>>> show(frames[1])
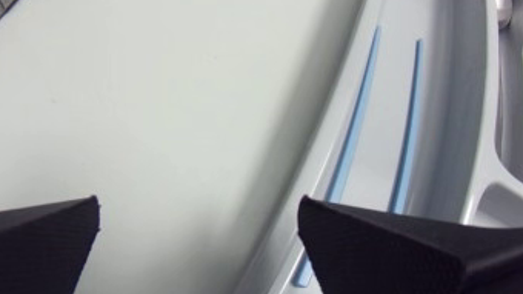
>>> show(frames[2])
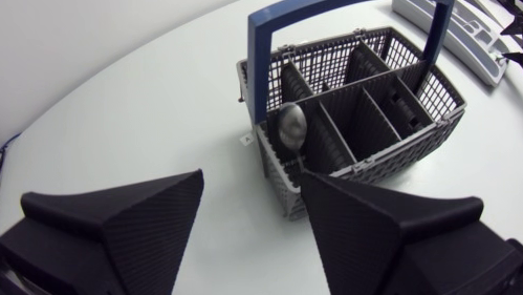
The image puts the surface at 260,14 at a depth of 125 millimetres.
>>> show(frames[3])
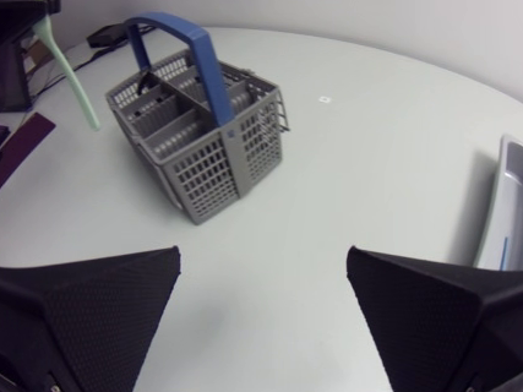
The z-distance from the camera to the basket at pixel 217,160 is 278 millimetres.
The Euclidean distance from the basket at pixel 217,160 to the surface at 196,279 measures 130 millimetres.
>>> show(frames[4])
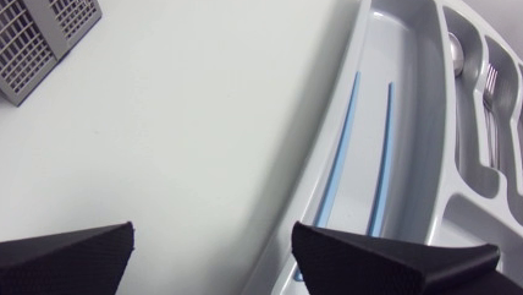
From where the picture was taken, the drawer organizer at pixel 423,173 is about 169 millimetres away.
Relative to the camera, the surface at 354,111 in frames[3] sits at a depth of 420 millimetres.
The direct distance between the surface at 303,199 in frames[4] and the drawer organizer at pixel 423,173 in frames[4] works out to 98 millimetres.
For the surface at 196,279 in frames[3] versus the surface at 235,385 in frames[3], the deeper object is the surface at 196,279 in frames[3].
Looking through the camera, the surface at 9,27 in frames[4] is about 146 millimetres away.
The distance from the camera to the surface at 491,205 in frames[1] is 166 millimetres.
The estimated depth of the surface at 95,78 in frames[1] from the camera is 198 millimetres.
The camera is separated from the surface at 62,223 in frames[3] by 364 millimetres.
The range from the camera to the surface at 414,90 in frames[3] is 438 millimetres.
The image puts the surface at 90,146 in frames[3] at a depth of 470 millimetres.
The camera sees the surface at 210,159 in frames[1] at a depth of 189 millimetres.
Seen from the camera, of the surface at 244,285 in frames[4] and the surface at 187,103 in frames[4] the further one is the surface at 187,103 in frames[4].
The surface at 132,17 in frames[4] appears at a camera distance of 255 millimetres.
